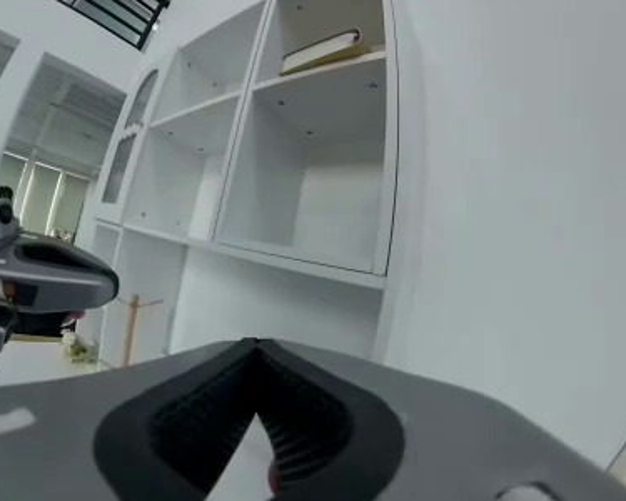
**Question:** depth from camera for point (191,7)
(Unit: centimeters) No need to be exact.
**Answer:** About 118 centimeters from the camera.

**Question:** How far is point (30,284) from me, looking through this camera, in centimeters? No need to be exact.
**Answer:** 11 centimeters.

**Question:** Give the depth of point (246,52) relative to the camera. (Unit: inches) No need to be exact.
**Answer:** I'd say 25 inches.

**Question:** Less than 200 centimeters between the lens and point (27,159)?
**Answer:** no

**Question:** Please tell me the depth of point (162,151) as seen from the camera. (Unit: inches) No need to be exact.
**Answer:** Somewhere near 25 inches.

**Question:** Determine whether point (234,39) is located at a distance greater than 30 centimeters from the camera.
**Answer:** yes

